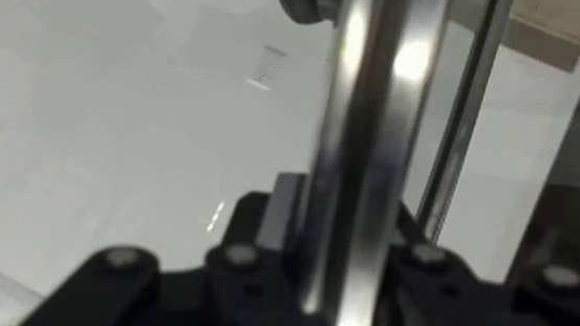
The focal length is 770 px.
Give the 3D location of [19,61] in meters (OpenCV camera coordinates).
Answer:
(-0.828, -0.312, 2.261)

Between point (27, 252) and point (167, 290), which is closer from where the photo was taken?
point (167, 290)

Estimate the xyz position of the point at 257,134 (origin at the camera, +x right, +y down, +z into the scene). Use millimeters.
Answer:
(-94, -81, 2193)

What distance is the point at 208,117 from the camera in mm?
2204

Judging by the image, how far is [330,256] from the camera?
0.433 feet

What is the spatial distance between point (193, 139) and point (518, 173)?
3.052ft

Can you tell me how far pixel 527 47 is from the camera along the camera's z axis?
7.972 ft

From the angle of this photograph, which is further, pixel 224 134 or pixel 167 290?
pixel 224 134

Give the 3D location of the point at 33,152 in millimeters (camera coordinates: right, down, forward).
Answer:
(-758, -30, 2195)

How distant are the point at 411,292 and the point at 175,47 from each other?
7.207ft

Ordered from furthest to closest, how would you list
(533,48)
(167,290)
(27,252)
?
(533,48), (27,252), (167,290)

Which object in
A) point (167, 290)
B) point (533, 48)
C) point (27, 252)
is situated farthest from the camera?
point (533, 48)

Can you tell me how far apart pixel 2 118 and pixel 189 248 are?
700 mm

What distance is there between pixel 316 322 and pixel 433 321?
0.020m

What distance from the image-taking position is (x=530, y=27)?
2.464 m

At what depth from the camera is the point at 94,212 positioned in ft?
7.051

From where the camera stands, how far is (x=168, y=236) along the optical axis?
6.971 feet

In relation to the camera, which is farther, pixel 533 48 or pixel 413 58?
pixel 533 48

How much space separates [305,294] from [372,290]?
16 mm

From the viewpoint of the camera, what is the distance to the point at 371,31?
12.8cm

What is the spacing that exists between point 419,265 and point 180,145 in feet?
6.831

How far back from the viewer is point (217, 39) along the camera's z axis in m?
2.271

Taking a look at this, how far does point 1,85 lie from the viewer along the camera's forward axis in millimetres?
2243
